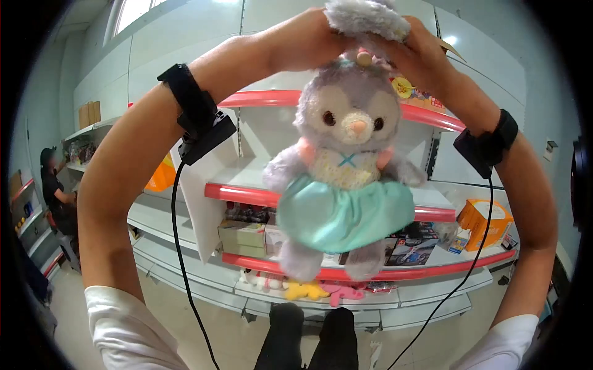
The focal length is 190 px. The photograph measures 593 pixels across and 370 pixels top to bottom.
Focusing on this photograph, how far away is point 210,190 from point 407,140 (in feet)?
2.69

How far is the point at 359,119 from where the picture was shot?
182 mm

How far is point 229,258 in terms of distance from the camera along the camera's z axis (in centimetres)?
72.0

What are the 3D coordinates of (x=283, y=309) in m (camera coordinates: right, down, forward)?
(-0.050, 0.472, 0.600)

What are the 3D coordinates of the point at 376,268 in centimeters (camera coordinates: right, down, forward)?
(12.6, 13.3, 26.2)

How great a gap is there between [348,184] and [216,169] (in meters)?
0.55

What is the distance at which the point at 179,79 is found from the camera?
11.2 cm

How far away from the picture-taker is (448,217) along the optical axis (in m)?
0.50

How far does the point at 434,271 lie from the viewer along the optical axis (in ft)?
2.08

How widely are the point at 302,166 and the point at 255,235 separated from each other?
45.9cm

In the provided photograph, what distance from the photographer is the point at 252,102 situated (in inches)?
29.36

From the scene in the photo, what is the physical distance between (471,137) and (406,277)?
0.71 meters

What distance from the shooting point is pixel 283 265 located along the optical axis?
26.3cm

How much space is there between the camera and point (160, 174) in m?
0.54

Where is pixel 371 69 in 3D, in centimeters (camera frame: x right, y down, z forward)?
(9.2, -14.2, 19.0)

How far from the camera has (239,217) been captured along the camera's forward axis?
72.1 cm
